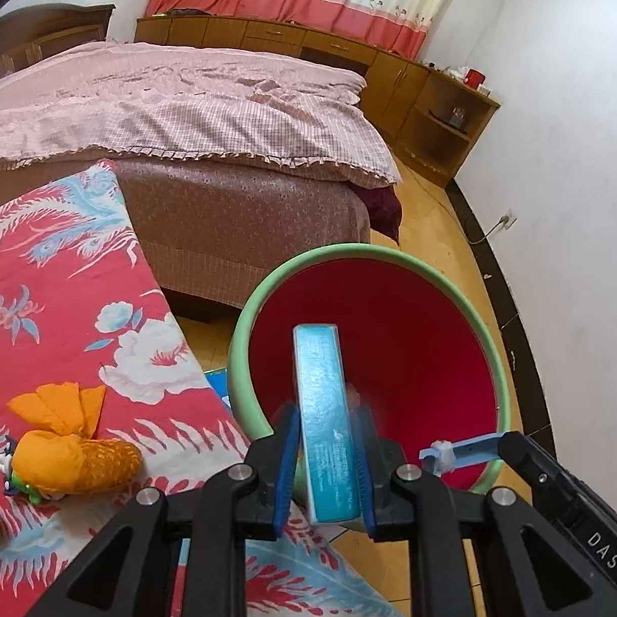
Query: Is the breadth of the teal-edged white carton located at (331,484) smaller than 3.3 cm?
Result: Yes
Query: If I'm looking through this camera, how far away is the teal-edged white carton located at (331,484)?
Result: That's 3.9 in.
